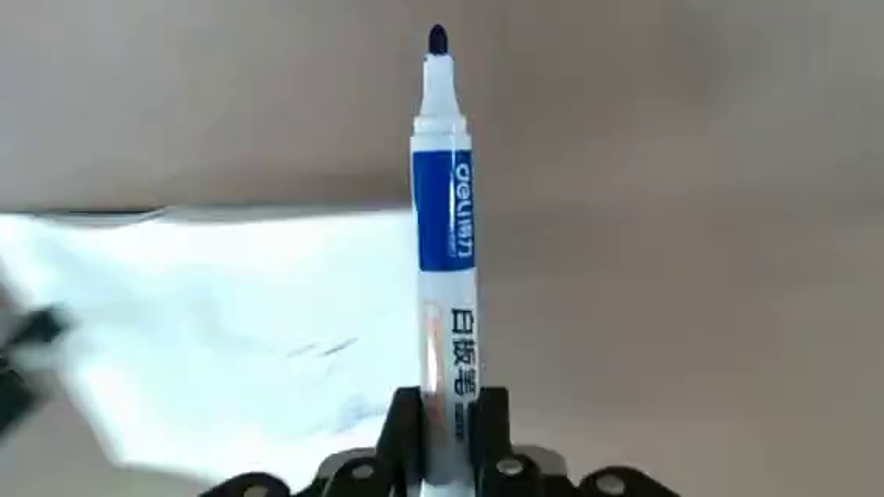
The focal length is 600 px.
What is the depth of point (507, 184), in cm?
25.1
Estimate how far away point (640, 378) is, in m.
0.284
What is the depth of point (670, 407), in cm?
28.9
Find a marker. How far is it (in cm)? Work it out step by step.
Position in the image: (440, 143)
Edge pixels: (419, 299), (476, 297)
Size in the image = √((476 − 419)² + (299 − 297)²) = 57 px
Actual size ≈ 1.3 cm
Depth = focal length × actual size ÷ size in the image = 600 × 1.3 ÷ 57 = 13.7 cm
